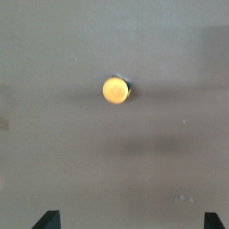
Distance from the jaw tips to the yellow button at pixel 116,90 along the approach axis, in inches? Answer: 8.9
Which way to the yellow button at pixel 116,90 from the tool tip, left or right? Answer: left
